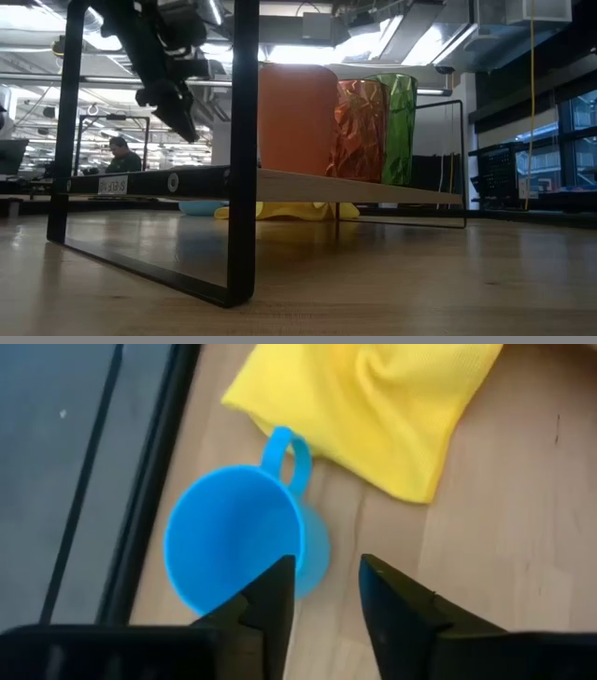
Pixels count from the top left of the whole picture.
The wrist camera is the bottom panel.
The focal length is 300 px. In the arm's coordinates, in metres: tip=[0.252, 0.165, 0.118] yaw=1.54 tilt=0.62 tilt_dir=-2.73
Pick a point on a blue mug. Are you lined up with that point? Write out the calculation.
Blue mug: at (241, 542)
Where the gripper would land if lowered straight down: (363, 573)
Gap right in the picture: about -0.068 m
Gap up in the picture: about 0.018 m
Picture right, in the arm's axes = (cos(yaw), sin(yaw)) = (cos(1.54), sin(1.54)) = (0.031, 1.000)
Picture up, in the arm's axes = (-sin(yaw), cos(yaw)) = (-1.000, 0.031)
Move = gap right * picture right + gap up * picture up = -0.068 * (0.031, 1.000) + 0.018 * (-1.000, 0.031) = (-0.020, -0.067) m
New position = tip + move = (0.252, 0.165) + (-0.020, -0.067) = (0.232, 0.098) m
Distance to move = sqrt((-0.020)^2 + (-0.067)^2) = 0.070 m
Lined up (within 0.02 m)? 0.070 >= 0.02, so no
